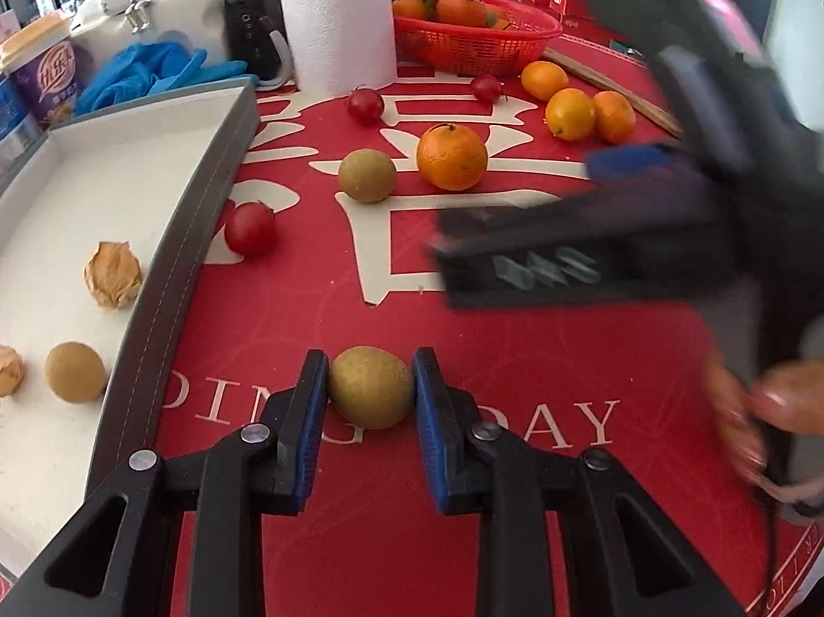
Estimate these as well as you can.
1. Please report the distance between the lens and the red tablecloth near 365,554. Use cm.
roughly 9.0 centimeters
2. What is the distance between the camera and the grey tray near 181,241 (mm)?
roughly 144 millimeters
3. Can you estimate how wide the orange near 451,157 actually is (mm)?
roughly 35 millimeters
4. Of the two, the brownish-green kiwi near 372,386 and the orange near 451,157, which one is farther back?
the orange
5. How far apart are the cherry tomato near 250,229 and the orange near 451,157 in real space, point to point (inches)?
roughly 3.8 inches
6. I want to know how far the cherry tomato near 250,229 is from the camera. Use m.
roughly 0.155 meters
